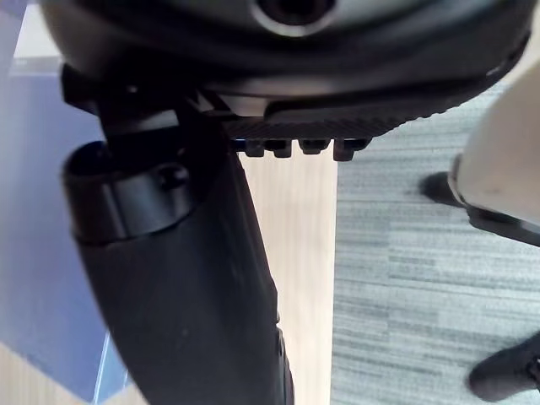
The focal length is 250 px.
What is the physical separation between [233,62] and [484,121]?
224mm

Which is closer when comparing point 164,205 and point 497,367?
point 164,205

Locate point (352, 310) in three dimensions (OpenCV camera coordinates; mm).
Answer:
(174, 238, 574)

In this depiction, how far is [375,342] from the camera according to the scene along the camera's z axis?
552mm

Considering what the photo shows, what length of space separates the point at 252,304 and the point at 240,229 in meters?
0.021

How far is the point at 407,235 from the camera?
54.6 cm

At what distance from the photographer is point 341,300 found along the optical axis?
58.4cm

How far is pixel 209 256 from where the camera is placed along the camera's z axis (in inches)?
2.15

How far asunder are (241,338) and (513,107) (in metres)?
0.218

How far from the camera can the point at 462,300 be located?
50.1 cm

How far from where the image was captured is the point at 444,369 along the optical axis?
19.79 inches

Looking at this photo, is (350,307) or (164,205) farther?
(350,307)

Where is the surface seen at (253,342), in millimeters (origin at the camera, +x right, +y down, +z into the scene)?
(-6, 37, 68)

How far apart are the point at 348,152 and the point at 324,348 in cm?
53.5

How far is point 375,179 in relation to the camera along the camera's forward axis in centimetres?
57.7

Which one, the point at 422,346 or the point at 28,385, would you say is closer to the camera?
the point at 28,385

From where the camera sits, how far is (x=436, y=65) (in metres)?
0.044

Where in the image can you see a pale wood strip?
[295,252]
